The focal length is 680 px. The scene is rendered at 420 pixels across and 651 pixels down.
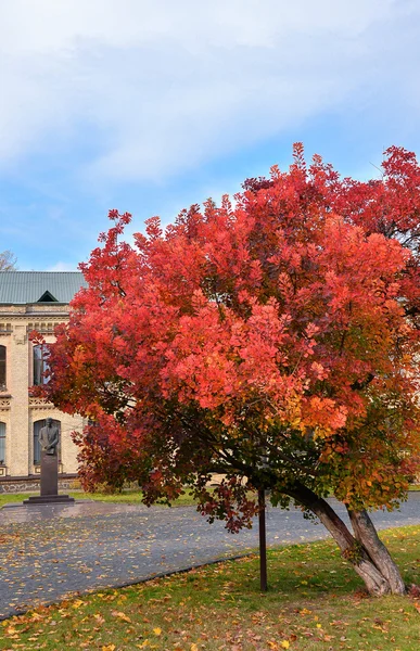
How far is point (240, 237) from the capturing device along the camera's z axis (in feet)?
23.7

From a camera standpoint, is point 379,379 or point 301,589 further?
point 301,589

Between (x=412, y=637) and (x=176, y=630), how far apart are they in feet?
8.29

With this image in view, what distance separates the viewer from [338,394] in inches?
283

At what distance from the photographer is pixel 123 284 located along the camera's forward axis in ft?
28.6

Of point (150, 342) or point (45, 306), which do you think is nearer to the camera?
point (150, 342)

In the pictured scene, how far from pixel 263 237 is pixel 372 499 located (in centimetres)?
323

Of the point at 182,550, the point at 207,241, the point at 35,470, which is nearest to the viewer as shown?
the point at 207,241

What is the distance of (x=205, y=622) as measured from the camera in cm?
783

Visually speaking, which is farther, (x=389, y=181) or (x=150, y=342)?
(x=389, y=181)

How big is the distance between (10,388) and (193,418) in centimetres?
3121

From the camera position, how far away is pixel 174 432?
7.43 m

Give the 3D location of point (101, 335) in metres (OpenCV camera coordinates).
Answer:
(-1.20, 0.11, 7.50)

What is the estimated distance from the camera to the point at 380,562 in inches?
346

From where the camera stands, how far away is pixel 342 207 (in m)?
10.0

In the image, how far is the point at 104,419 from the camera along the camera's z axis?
25.1ft

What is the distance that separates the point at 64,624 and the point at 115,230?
5.06m

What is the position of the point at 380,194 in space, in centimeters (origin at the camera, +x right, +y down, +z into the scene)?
(248, -190, 984)

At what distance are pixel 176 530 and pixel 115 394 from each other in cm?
976

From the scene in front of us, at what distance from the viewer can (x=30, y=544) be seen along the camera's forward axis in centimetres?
1538

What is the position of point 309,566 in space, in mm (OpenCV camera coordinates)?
(1709, 4134, 11586)

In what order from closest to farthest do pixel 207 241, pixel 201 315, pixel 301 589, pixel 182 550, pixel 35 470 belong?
pixel 201 315 → pixel 207 241 → pixel 301 589 → pixel 182 550 → pixel 35 470

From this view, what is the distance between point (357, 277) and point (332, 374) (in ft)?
3.73
